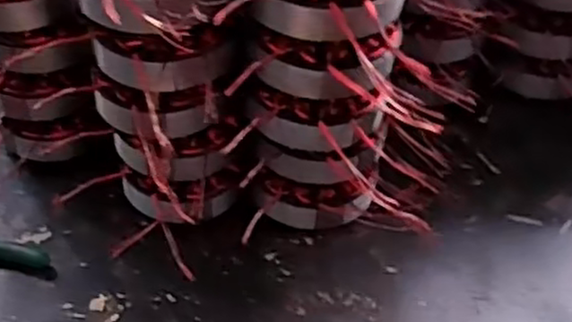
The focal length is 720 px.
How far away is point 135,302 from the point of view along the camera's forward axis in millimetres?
449

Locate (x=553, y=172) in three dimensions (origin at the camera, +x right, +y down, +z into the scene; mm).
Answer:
(192, 10, 568)

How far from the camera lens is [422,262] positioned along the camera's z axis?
492mm

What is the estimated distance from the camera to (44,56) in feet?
1.549

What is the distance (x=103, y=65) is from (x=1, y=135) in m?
0.137

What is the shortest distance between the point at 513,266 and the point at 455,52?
0.530ft

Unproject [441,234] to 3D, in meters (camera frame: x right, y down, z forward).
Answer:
(0.103, 0.051, 0.510)

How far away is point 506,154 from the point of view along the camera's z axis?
578mm

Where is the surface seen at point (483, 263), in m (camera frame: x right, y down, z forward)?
(0.127, 0.068, 0.498)

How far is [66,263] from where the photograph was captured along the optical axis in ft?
1.528

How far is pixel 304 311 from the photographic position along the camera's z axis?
0.460 metres

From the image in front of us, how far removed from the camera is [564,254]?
1.671 ft

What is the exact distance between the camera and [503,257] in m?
0.503

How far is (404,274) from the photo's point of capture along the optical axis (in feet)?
1.591
